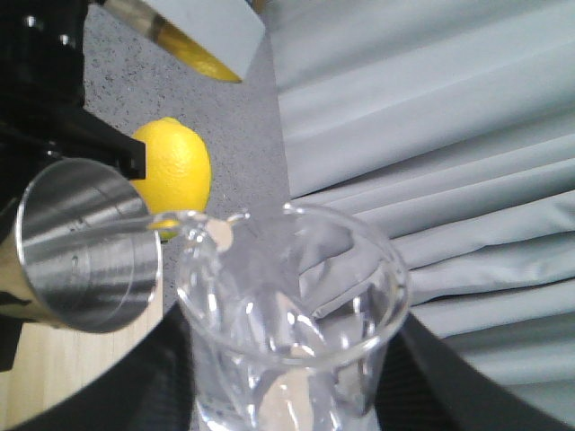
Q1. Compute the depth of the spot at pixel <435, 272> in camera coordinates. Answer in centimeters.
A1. It's 55 centimeters away.

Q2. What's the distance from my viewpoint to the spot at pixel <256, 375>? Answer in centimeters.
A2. I'd estimate 10 centimeters.

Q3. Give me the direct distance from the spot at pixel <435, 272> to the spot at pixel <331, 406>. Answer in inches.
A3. Close to 19 inches.

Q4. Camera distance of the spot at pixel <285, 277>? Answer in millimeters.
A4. That's 145 millimeters.

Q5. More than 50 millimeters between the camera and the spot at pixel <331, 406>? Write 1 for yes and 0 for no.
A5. 1

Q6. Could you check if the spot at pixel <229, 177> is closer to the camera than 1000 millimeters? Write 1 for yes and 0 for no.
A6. 1

